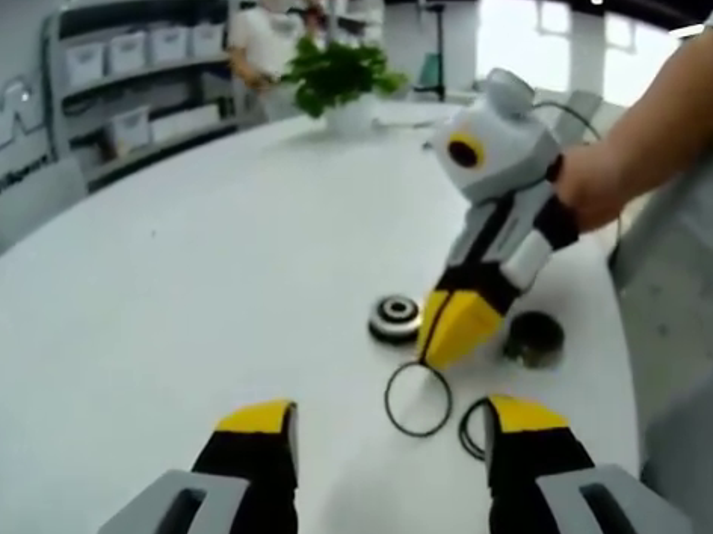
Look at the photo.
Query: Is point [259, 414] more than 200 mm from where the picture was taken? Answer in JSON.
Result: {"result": false}
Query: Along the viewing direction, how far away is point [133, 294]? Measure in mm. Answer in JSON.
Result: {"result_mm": 291}
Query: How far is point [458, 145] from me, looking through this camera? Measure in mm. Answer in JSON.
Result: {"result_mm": 196}
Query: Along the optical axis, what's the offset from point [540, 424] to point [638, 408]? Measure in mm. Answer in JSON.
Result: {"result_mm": 69}
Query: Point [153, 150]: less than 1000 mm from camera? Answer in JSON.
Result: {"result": false}
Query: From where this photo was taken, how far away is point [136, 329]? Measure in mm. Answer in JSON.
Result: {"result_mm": 245}
